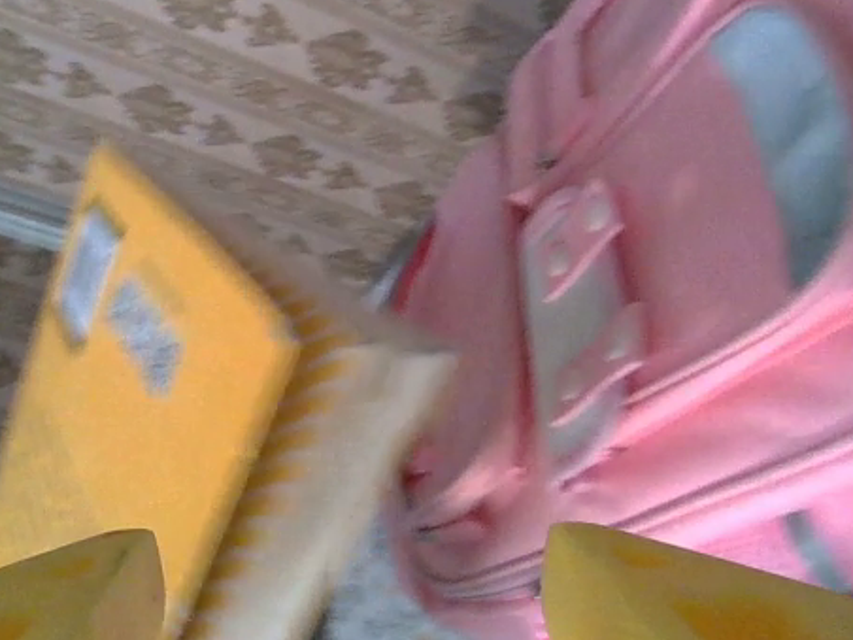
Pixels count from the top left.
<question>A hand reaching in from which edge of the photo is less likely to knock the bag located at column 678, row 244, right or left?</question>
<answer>Left</answer>
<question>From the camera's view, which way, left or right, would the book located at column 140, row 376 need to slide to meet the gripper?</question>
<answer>Right</answer>
